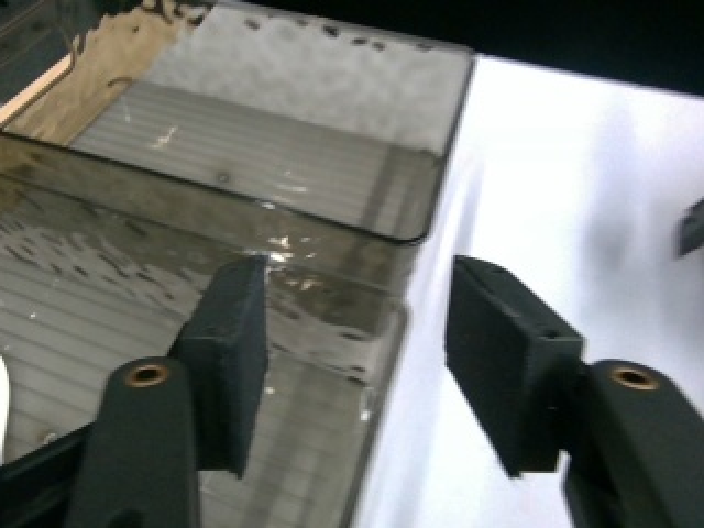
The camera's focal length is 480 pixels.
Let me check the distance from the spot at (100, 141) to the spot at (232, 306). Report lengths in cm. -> 30.3 centimeters.
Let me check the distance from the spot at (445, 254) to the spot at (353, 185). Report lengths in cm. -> 7.5 centimeters.
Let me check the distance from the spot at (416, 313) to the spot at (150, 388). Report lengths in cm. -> 20.0 centimeters.
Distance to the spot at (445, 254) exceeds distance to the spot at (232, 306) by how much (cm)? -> 19.8 centimeters.
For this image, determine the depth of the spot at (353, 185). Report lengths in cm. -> 30.9 centimeters.
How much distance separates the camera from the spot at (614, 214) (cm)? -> 31.3 centimeters.
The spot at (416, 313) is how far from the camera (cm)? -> 25.5 centimeters.
